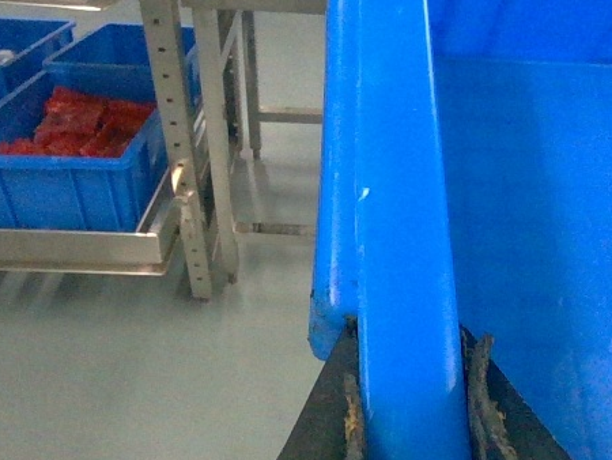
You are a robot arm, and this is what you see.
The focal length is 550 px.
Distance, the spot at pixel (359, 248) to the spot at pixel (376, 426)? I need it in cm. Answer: around 2.8 cm
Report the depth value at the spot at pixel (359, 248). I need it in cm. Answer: around 8.9 cm
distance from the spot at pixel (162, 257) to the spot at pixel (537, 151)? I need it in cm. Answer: around 92.8 cm
